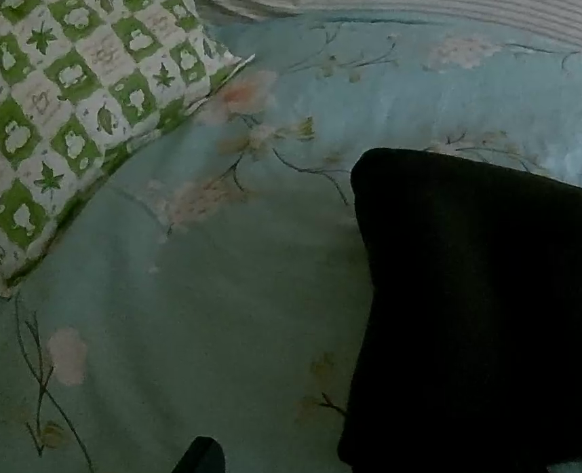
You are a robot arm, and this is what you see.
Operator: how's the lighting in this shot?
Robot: pretty dim and shadowy
Operator: What's the camera depth reading for the blue flowered cover @ (166, 316), in inches? Reply in plain English.
Robot: Roughly 9.3 inches.
Operator: What's the range from the camera to the green checked pillow @ (37, 126), in inches? Reply in plain English.
Robot: Approximately 11.3 inches.
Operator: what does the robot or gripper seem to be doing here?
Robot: it may be handling or folding a dark cloth-like item on a bed, though the photo alone doesn't make the task certain.
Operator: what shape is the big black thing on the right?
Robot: it looks roughly rectangular with rounded corners on its left side.
